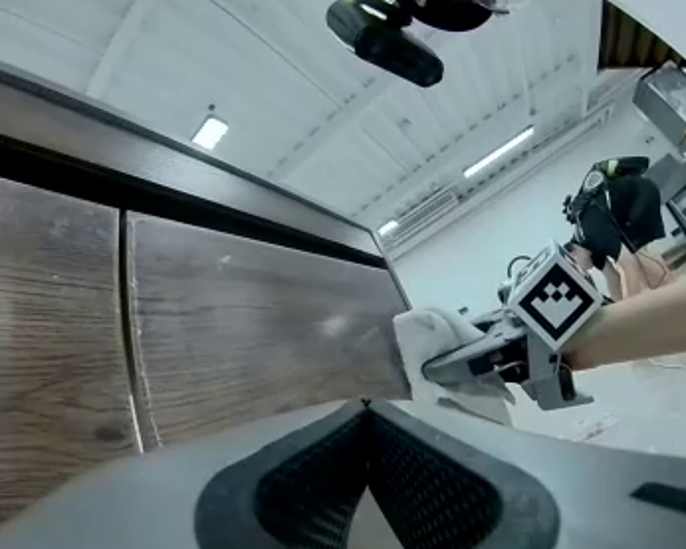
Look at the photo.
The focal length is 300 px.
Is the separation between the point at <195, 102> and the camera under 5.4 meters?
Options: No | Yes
Yes
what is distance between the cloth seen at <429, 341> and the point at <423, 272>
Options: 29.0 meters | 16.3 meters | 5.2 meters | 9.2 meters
5.2 meters
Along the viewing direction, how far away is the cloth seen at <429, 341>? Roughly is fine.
0.3 meters
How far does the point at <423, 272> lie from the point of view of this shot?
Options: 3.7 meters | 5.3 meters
5.3 meters
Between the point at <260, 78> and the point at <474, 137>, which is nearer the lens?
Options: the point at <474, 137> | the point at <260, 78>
the point at <260, 78>
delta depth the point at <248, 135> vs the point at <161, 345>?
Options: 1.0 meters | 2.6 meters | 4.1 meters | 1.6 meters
2.6 meters
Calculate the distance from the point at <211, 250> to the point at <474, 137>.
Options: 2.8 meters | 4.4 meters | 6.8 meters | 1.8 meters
4.4 meters
